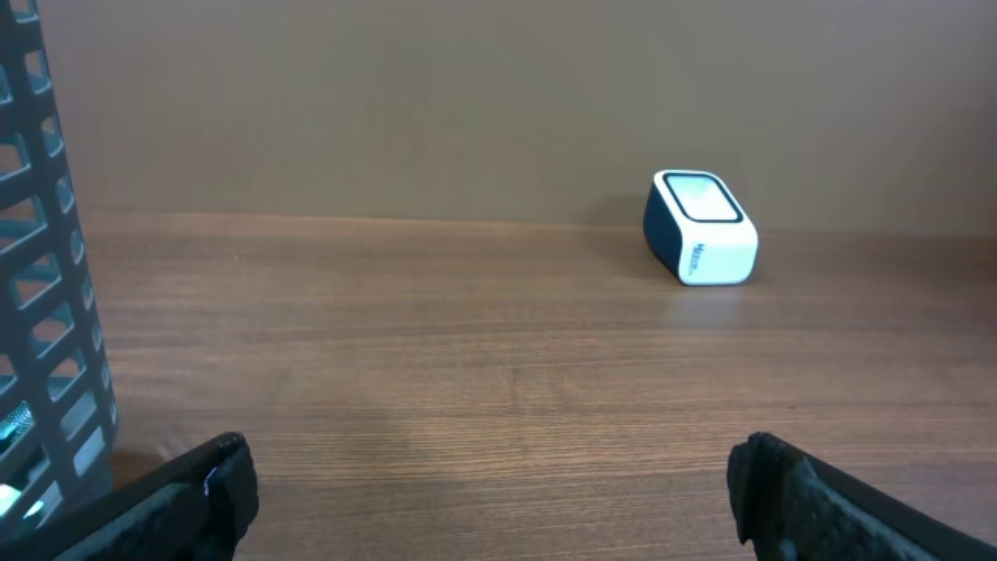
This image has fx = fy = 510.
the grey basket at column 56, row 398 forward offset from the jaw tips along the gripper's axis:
93 millimeters
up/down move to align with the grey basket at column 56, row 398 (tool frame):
Down: 62 millimeters
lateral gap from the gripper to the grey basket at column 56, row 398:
Left: 183 millimeters
